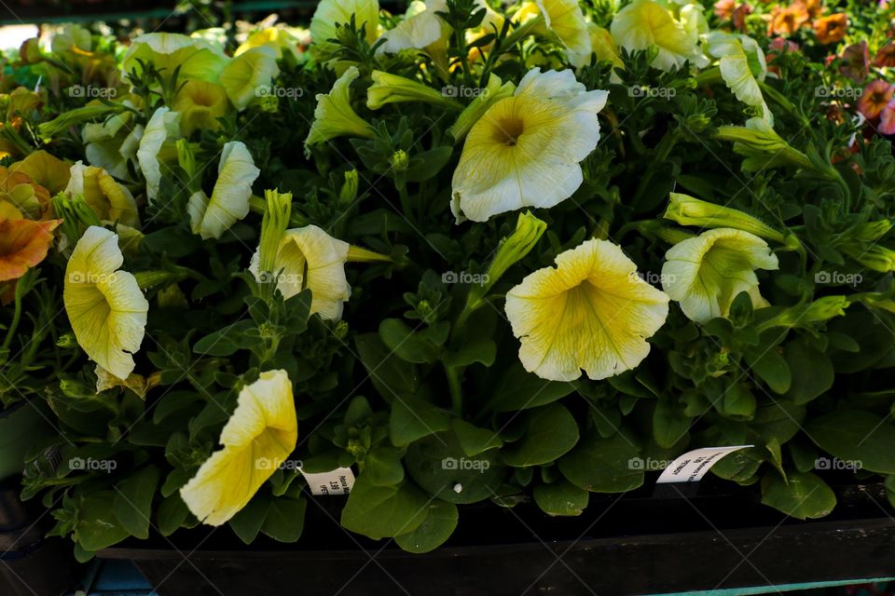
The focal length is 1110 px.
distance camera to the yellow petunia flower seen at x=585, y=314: 48.7 centimeters
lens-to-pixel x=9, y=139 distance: 62.7 centimeters
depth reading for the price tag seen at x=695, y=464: 52.9 centimeters
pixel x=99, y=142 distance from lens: 63.1 centimeters
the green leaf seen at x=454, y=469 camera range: 51.9 centimeters
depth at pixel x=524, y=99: 49.9 centimeters
